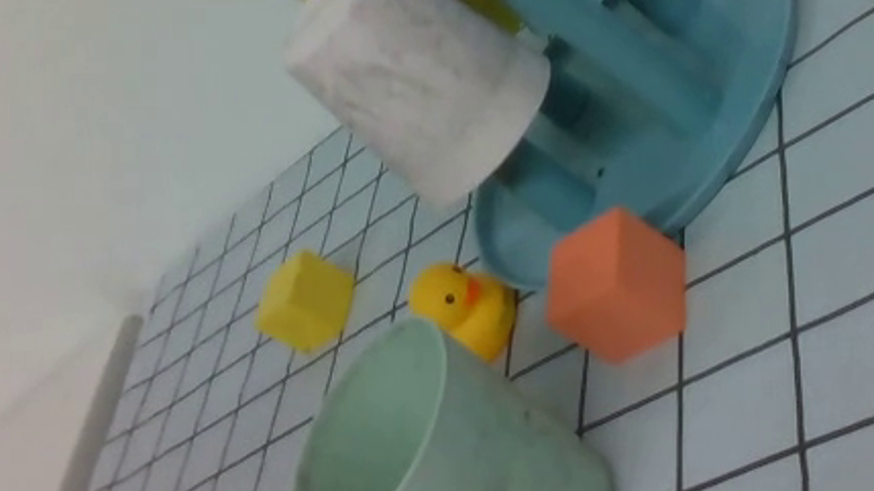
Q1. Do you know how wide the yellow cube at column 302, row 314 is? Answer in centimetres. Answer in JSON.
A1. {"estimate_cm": 4.5}

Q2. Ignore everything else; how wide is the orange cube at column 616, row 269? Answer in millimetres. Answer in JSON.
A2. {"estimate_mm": 47}

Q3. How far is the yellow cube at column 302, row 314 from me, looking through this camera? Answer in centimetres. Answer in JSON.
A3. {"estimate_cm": 62.1}

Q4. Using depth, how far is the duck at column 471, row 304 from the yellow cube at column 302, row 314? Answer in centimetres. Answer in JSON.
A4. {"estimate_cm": 16.0}

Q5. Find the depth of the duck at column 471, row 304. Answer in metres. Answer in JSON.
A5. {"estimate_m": 0.491}

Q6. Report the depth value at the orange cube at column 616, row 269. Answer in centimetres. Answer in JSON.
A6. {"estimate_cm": 40.8}

